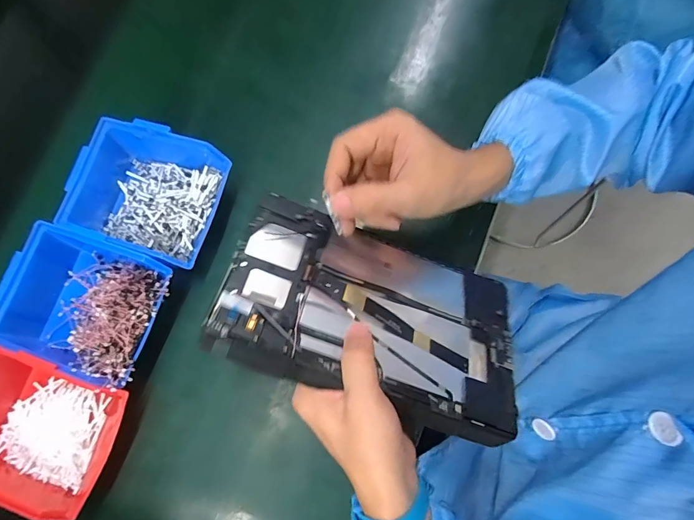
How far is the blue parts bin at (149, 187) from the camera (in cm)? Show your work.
Edges: (75, 161), (215, 212)
Actual size: about 15.4 cm
Apparent size = sqrt((215 - 75)^2 + (212 - 161)^2) = 149 px
Focal length: about 400 px
Distance = focal length * actual size / apparent size = 400 * 15.4 / 149 = 41.3 cm
